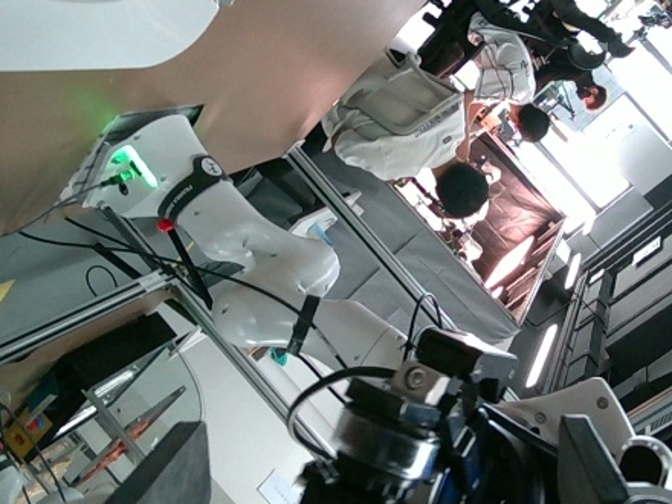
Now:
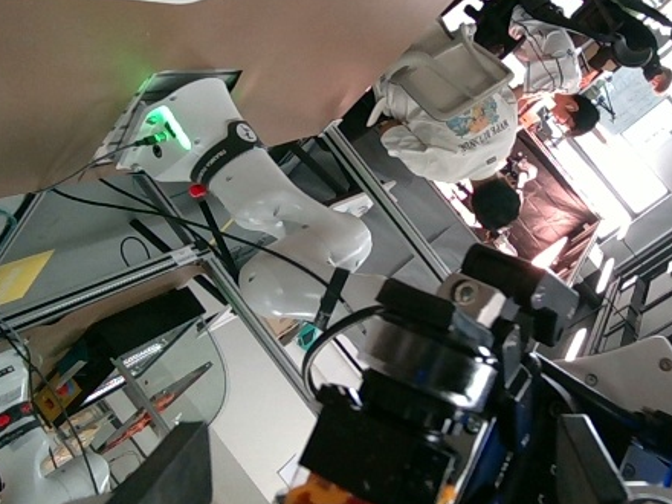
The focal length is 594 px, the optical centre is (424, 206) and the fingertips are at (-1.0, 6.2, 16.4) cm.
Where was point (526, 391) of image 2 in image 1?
[471, 447]
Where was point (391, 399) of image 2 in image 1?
[357, 475]
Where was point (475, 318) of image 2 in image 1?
[423, 401]
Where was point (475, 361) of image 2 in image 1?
[420, 442]
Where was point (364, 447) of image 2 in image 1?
out of view
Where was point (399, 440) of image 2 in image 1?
out of view
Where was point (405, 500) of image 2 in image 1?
out of view
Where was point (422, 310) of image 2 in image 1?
[379, 406]
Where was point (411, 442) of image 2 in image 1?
out of view
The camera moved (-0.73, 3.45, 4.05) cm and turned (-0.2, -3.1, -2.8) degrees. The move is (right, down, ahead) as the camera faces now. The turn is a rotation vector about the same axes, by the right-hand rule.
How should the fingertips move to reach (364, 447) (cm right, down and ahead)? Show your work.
In image 1: out of view, so can't triangulate
Depth by eye: about 15.7 cm
Right of the camera = (x - centre x) * depth / focal length = (364 - 424) * 15.7 / 594 = -1.6 cm
Down from the camera = (y - centre y) * depth / focal length = (447 - 206) * 15.7 / 594 = 6.4 cm
From the fingertips = (right, down, depth) - fingertips = (-1.6, 6.4, 15.7) - (-1.0, 6.2, 16.4) = (-0.6, 0.2, -0.7) cm
If I closed now, would that point be between the fingertips? yes
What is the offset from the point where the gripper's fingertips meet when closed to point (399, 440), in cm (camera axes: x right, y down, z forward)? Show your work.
In image 1: out of view, so can't triangulate
Depth by eye: about 15.7 cm
Right of the camera = (x - centre x) * depth / focal length = (399 - 424) * 15.7 / 594 = -0.7 cm
Down from the camera = (y - centre y) * depth / focal length = (440 - 206) * 15.7 / 594 = 6.2 cm
From the fingertips = (right, down, depth) - fingertips = (-0.7, 6.2, 15.7) - (-1.0, 6.2, 16.4) = (0.3, 0.0, -0.7) cm
If I closed now, would that point be between the fingertips? yes
